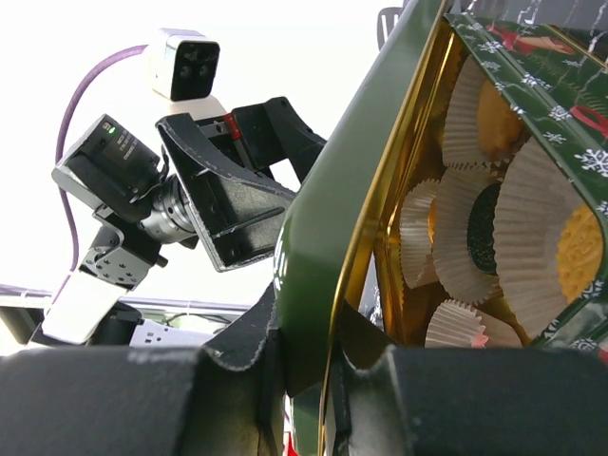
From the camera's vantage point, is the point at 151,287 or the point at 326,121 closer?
the point at 326,121

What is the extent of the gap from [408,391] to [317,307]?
4.9 cm

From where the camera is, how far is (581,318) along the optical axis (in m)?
0.083

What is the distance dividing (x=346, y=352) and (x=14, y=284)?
120.9cm

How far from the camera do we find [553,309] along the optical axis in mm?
137

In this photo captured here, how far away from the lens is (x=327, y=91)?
614mm

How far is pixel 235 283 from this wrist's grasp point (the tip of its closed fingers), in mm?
793

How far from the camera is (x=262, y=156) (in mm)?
298

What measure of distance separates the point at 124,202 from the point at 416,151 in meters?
0.224

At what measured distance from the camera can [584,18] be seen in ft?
0.532

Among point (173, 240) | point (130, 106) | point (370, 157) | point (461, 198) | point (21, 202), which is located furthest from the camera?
point (21, 202)

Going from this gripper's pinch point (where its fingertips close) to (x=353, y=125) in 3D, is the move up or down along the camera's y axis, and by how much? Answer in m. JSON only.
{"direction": "up", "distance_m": 0.048}

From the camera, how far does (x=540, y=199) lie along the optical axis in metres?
0.144

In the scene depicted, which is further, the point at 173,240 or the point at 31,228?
the point at 31,228

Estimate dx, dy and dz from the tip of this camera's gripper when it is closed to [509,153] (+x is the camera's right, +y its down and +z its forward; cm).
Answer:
(9.8, -5.7, 2.7)

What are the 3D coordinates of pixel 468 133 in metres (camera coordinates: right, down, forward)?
(0.093, -0.057, 0.213)

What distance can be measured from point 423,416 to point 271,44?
2.039 feet

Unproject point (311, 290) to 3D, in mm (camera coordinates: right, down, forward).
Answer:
(1, 13, 85)

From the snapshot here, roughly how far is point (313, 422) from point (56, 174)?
289 millimetres

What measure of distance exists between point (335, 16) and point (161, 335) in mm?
531

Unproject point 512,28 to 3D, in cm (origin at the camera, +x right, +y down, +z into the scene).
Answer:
(9.7, -9.6, 17.4)

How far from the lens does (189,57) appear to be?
0.249 meters

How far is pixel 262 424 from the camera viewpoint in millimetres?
80

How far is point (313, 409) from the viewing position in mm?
97

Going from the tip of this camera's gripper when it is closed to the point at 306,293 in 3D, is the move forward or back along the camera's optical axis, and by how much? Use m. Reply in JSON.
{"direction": "back", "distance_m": 0.064}

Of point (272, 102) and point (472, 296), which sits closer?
point (472, 296)

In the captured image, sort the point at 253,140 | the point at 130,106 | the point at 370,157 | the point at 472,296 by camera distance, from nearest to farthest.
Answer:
the point at 370,157, the point at 472,296, the point at 253,140, the point at 130,106
